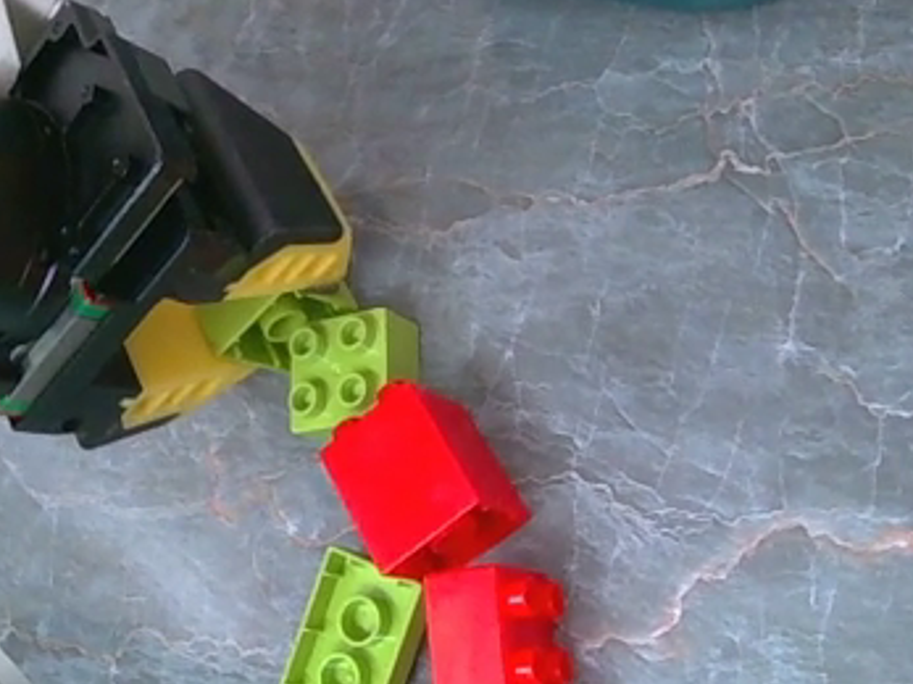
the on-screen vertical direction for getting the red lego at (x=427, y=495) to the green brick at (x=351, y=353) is up
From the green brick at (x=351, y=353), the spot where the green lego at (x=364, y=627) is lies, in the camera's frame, 0.4 cm to the right, 7.3 cm down and 0.8 cm back.
